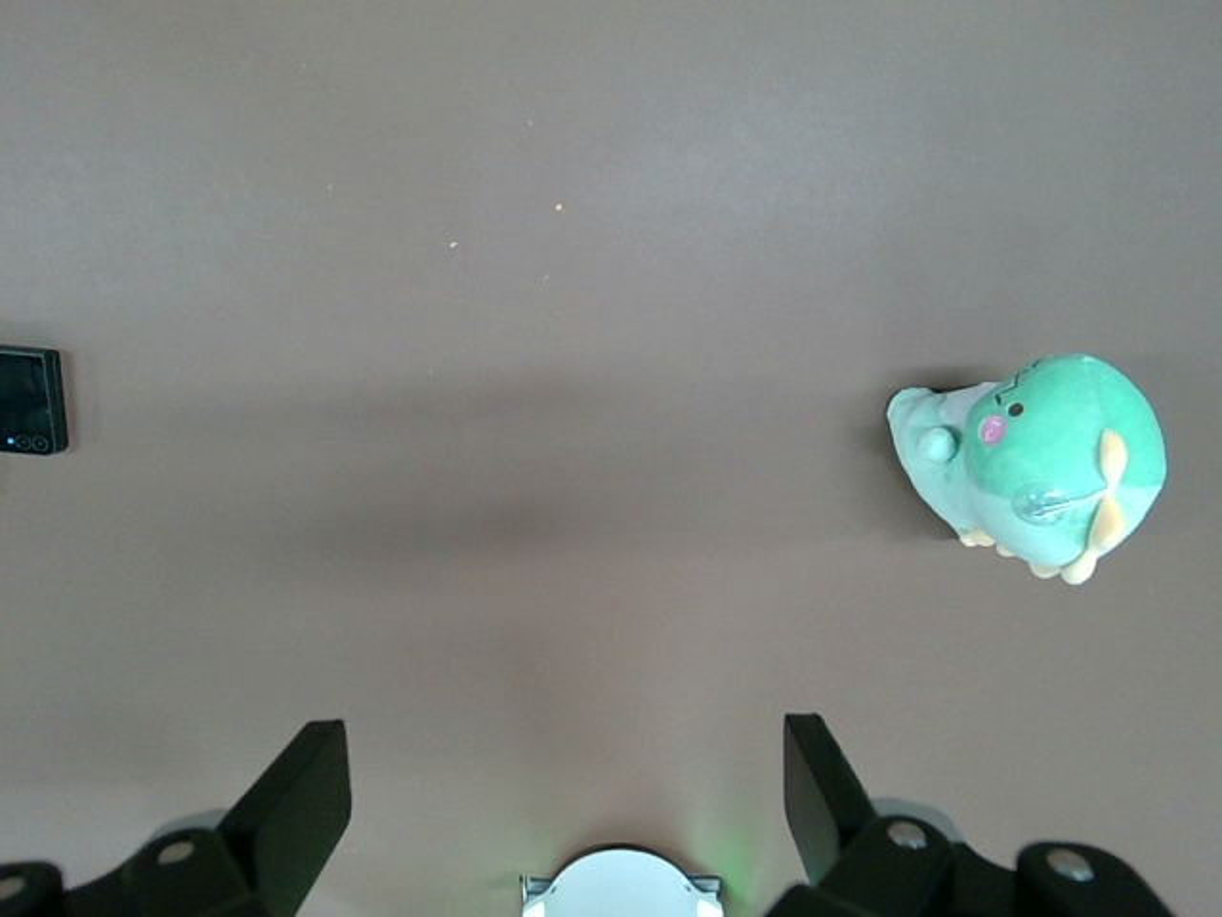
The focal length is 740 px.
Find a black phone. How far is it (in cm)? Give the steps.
Pixel: (31, 377)
Edges: (34, 348), (34, 453)
Apparent span = 453 - 348 = 105 px
Physical span: about 8.4 cm
Depth = focal length * physical span / apparent span = 740 * 8.4 / 105 = 59.2 cm
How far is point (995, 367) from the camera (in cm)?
56.0
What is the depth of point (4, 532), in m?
0.614
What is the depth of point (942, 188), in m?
0.528
